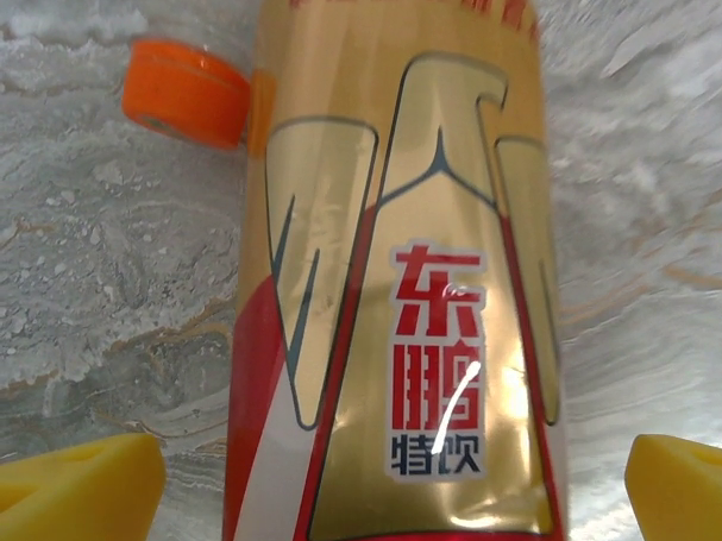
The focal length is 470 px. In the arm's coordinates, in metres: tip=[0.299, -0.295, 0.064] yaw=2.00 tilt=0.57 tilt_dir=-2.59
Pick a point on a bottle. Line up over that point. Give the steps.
Bottle: pixel (397, 442)
Going straight down, the gripper lands at: (393, 461)
Offset right in the image ~ 0.002 m
Offset up in the image ~ 0.008 m
Image right, in the arm's axes = (cos(yaw), sin(yaw)) = (cos(2.00), sin(2.00)) = (-0.416, 0.909)
Image up, in the arm's axes = (-sin(yaw), cos(yaw)) = (-0.909, -0.416)
Move = offset right * image right + offset up * image up = 0.002 * (-0.416, 0.909) + 0.008 * (-0.909, -0.416) = (-0.008, -0.002) m
New position = tip + move = (0.299, -0.295) + (-0.008, -0.002) = (0.291, -0.297) m
Length of the move = sqrt((-0.008)**2 + (-0.002)**2) = 0.008 m
Lined up before the move (within 0.02 m)? 0.008 < 0.02, so yes
